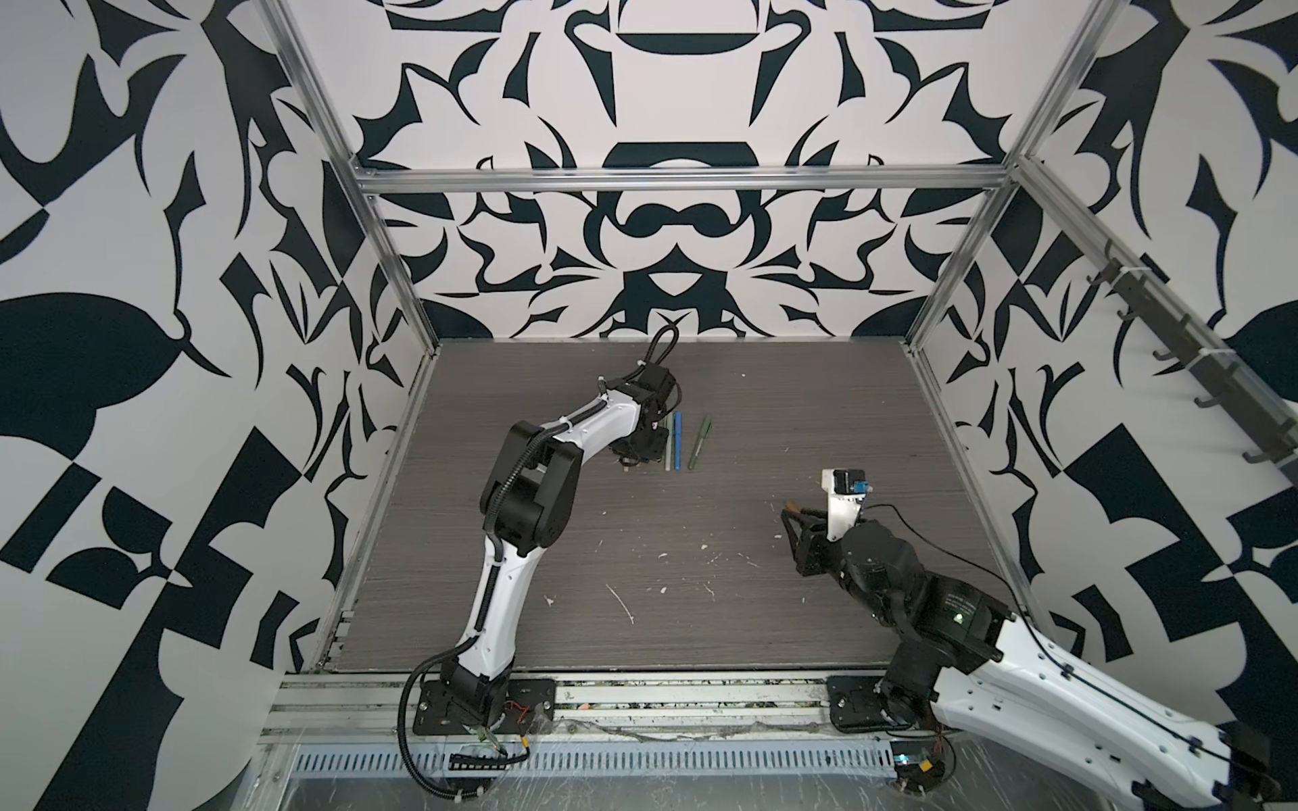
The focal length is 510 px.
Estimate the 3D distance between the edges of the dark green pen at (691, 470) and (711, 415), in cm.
13.1
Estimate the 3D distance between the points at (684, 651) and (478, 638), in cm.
33.6
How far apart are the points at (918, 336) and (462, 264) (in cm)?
108.9
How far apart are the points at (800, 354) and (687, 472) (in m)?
0.45
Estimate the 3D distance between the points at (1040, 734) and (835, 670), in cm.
27.8
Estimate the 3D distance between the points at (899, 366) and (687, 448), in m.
0.59
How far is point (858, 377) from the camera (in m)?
1.21
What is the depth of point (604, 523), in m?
0.95
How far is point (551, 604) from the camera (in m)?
0.85
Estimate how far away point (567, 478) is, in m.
0.58
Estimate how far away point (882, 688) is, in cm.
68.5
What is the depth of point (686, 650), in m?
0.81
